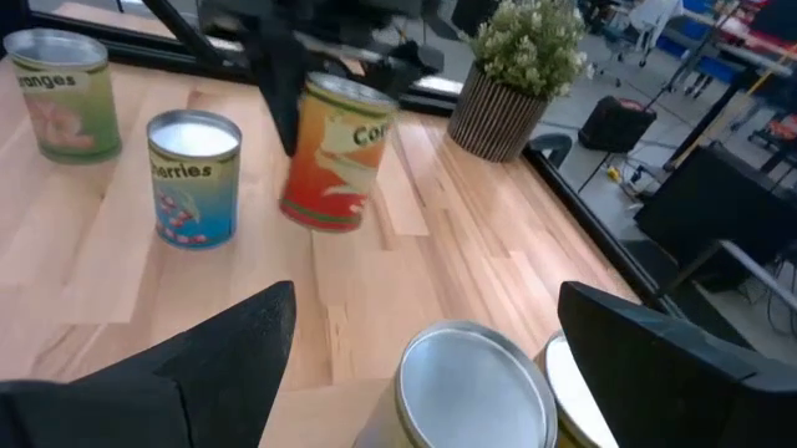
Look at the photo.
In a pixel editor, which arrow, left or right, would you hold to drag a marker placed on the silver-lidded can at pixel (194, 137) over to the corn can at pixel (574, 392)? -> right
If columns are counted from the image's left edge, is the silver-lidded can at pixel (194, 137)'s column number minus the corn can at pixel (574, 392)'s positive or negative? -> negative
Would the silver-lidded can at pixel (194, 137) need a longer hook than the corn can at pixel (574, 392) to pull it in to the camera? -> yes
